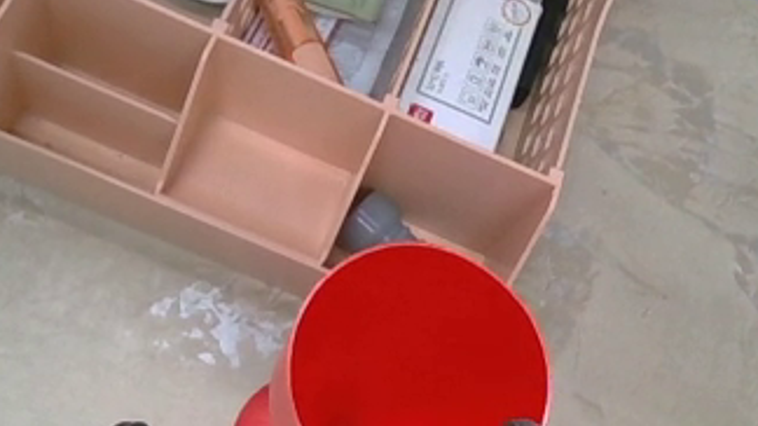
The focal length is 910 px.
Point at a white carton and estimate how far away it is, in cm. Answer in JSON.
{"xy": [464, 76], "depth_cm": 46.8}
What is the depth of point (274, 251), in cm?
40.9
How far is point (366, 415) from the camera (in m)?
0.360
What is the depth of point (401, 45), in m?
0.473
